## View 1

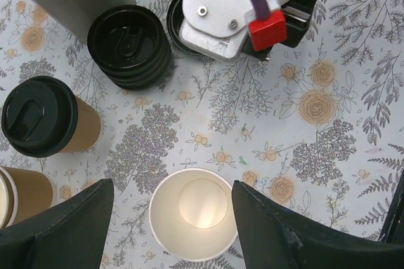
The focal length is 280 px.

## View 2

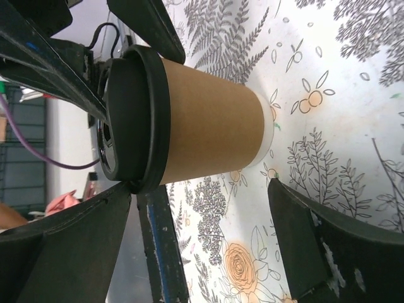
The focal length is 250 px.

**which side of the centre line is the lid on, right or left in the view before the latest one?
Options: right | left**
left

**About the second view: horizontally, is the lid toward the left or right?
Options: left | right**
left

